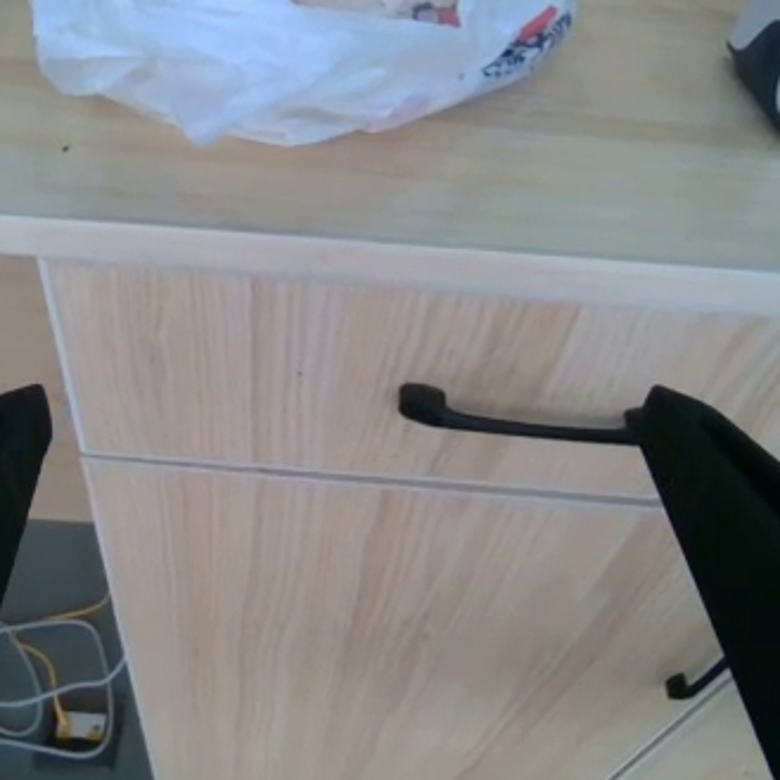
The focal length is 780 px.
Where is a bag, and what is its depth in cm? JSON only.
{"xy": [276, 72], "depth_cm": 27.6}
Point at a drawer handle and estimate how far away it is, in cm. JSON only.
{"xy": [423, 399], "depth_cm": 35.1}
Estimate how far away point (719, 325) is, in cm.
31.1
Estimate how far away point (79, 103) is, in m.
0.349
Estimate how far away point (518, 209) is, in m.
0.306
